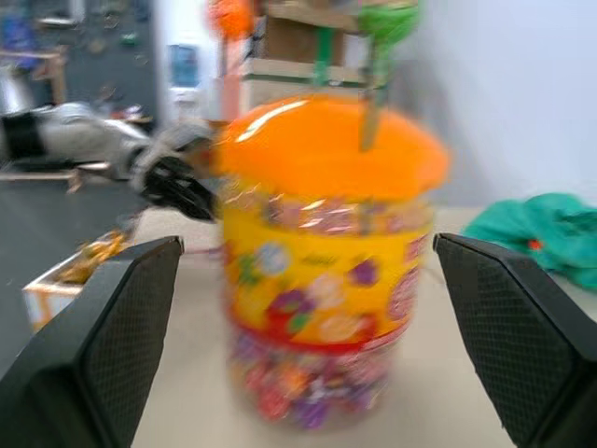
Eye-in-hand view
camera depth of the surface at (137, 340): 0.07m.
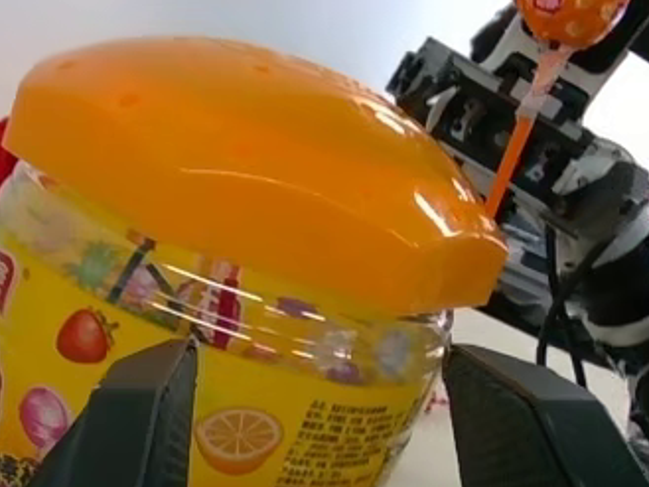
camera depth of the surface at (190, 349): 0.10m.
